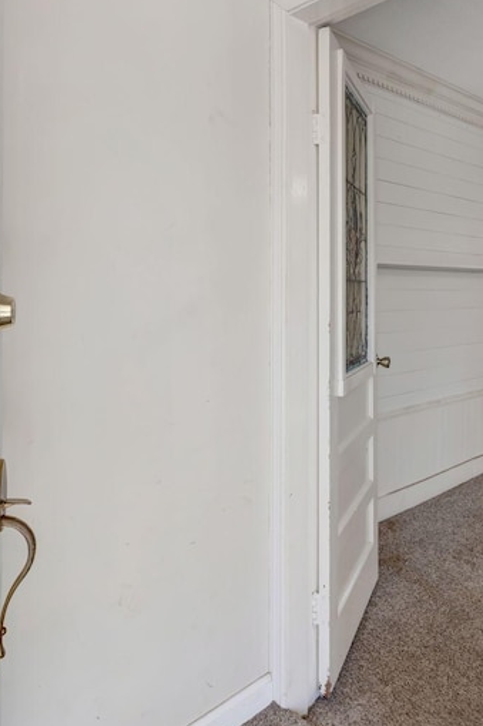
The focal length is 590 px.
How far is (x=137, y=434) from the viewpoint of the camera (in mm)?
1538

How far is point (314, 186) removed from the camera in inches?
72.5

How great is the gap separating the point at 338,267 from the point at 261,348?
0.38 metres

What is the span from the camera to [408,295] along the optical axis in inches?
142

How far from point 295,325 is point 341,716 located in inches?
47.4

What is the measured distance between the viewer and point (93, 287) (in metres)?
1.40

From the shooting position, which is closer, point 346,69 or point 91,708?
point 91,708

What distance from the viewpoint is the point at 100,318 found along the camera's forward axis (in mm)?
1426

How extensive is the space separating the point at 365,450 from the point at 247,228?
123 cm

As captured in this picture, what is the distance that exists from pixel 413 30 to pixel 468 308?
205 centimetres

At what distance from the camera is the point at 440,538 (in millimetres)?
3347

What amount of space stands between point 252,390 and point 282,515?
401 mm

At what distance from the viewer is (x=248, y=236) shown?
1.75 m

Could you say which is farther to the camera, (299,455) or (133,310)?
(299,455)

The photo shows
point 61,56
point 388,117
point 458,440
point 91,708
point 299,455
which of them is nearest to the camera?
point 61,56

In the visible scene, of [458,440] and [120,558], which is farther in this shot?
[458,440]

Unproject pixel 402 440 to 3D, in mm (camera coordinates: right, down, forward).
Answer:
(947, 429, 3635)

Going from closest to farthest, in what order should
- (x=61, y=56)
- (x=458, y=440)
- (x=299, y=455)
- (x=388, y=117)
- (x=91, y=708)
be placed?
(x=61, y=56)
(x=91, y=708)
(x=299, y=455)
(x=388, y=117)
(x=458, y=440)

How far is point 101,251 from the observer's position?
1406mm

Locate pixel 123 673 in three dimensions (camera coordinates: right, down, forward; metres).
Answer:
(-0.30, 0.77, 1.57)

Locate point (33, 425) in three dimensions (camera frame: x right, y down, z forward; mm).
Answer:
(-475, 134, 1337)

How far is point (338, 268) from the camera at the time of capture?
6.28 ft

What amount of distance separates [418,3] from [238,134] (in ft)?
4.79
